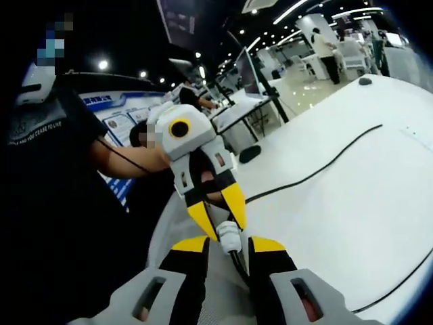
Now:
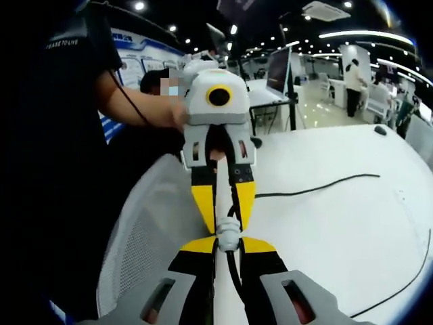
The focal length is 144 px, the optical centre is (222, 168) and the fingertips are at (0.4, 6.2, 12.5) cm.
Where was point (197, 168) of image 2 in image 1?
[187, 192]
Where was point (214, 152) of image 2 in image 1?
[204, 173]
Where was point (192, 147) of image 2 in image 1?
[181, 178]
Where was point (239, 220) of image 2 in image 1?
[234, 221]
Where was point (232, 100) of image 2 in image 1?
[191, 126]
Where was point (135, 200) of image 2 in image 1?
[159, 238]
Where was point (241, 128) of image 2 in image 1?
[213, 143]
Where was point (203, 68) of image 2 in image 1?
[163, 110]
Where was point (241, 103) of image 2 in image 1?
[199, 124]
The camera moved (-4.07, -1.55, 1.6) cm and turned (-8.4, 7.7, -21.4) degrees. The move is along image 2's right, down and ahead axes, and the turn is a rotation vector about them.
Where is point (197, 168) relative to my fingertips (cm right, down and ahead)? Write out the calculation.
Same point in image 1: (187, 192)
Lens distortion: small
Without the rotation = (187, 192) rotated by (8.4, -7.7, 21.4) degrees = (164, 153)
Parallax in x = 164 - 197 = -33 px
Pixels from centre = 164 - 222 = -58 px
Depth = (focal length * move right - pixels from centre * move ahead) / parallax = (144 * (-4.07) - (-58) * 1.6) / (-33) = (-586.08 - (-92.8)) / (-33) = -493.28 / (-33) = 14.9 cm
Right of the camera = (x - centre x) * depth / focal length = (197 - 222) * 14.9 / 144 = -2.6 cm
Down from the camera = (y - centre y) * depth / focal length = (168 - 168) * 14.9 / 144 = 0.0 cm
Offset = (right, down, depth) - fingertips = (-2.6, 0.0, 14.9) - (0.4, 6.2, 12.5) = (-3.0, -6.2, 2.4) cm
Is that point where the fingertips would close? no
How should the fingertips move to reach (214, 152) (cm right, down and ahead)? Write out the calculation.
Same point in image 1: (204, 173)
Lens distortion: small
Without the rotation = (204, 173) rotated by (8.4, -7.7, 21.4) degrees = (187, 141)
Parallax in x = 187 - 214 = -27 px
Pixels from centre = 187 - 222 = -35 px
Depth = (focal length * move right - pixels from centre * move ahead) / parallax = (144 * (-4.07) - (-35) * 1.6) / (-27) = (-586.08 - (-56)) / (-27) = -530.08 / (-27) = 19.6 cm
Right of the camera ~ -1.2 cm
Down from the camera ~ -2.3 cm
Offset = (right, down, depth) - fingertips = (-1.2, -2.3, 19.6) - (0.4, 6.2, 12.5) = (-1.6, -8.5, 7.1) cm
Is that point where the fingertips would close? no
